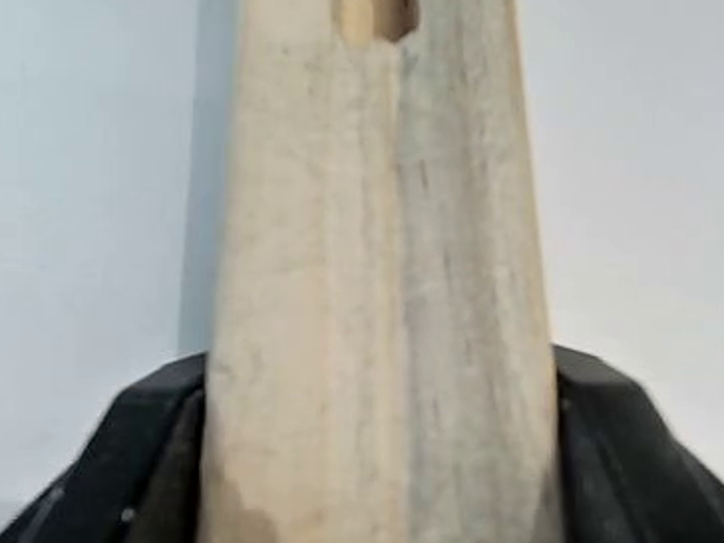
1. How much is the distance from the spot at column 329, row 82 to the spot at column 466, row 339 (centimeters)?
4.6
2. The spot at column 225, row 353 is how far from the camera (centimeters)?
7.8
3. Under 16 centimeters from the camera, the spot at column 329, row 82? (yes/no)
Yes
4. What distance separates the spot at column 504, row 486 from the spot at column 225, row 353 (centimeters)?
3.8
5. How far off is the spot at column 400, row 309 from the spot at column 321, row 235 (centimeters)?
1.6
